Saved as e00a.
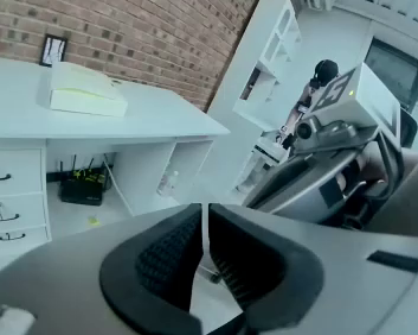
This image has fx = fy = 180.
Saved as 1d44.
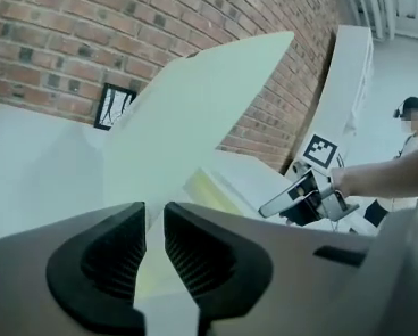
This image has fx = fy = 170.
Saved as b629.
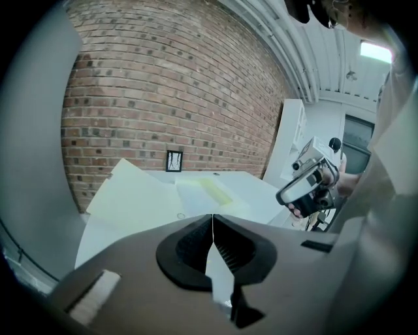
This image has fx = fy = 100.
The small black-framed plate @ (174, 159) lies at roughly 67.0 cm from the camera.
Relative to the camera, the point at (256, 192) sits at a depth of 66.7 cm.
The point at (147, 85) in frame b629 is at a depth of 42.2 cm.
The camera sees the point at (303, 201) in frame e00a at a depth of 12.0 cm.
